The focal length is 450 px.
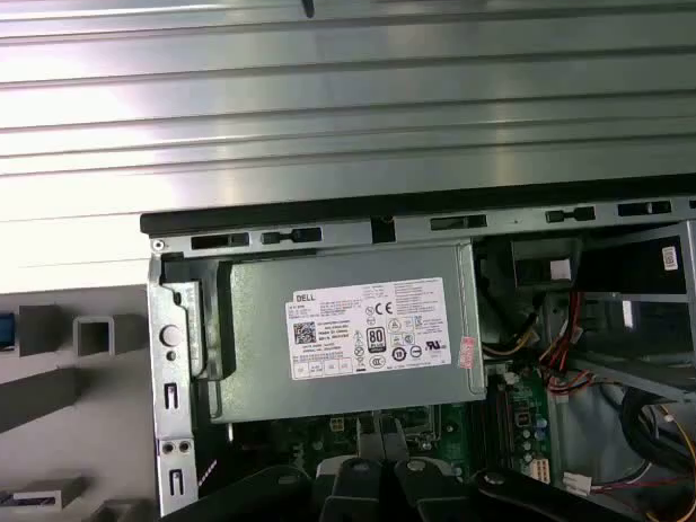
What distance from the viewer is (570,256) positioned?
221mm

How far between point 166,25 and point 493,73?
289 millimetres

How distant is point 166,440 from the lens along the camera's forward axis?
7.69 inches

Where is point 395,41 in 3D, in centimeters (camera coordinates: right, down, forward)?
(4.2, -19.3, 39.1)

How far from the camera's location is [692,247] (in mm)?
212

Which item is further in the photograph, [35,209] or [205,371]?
[35,209]

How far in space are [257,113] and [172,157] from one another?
0.082m

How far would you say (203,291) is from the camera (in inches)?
8.06

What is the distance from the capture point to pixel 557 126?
38.9 centimetres

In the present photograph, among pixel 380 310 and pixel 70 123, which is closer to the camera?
pixel 380 310

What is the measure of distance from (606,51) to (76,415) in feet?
1.804

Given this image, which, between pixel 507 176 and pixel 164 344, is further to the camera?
pixel 507 176

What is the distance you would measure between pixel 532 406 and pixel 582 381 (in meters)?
0.042

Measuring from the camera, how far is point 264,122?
0.384m

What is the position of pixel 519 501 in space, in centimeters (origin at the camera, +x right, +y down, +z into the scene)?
(3.8, 5.3, 9.6)

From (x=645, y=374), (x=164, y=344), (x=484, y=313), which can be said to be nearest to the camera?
(x=164, y=344)

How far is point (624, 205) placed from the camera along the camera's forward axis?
212 millimetres

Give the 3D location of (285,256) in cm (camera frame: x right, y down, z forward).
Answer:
(-3.0, -0.2, 21.5)

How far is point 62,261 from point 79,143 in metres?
0.101

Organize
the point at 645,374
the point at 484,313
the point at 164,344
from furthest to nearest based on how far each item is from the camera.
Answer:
the point at 484,313 → the point at 645,374 → the point at 164,344

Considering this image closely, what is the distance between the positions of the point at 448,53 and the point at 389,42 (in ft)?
0.172

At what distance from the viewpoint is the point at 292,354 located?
0.213 m

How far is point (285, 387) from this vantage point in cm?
21.2
